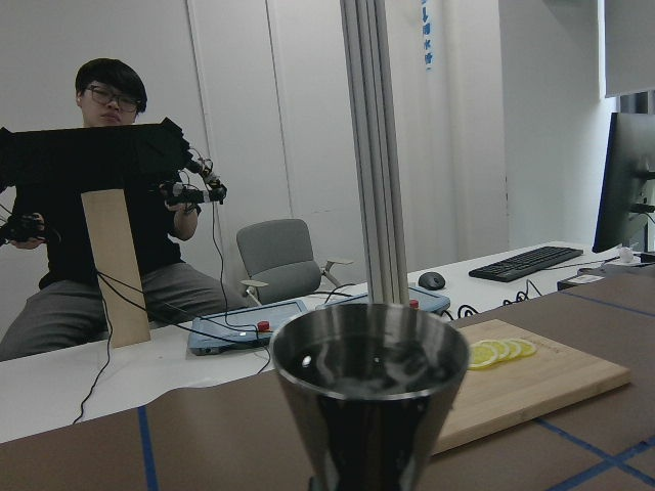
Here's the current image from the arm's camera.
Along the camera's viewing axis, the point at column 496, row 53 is 2.40 m out.
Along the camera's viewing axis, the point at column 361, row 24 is 0.69 m out.
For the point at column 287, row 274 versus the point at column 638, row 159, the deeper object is the point at column 287, row 274.
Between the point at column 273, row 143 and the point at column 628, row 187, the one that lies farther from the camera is the point at column 273, row 143.
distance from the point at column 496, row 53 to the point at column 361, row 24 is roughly 2.00 m
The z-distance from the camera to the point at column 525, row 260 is 1.57 m.
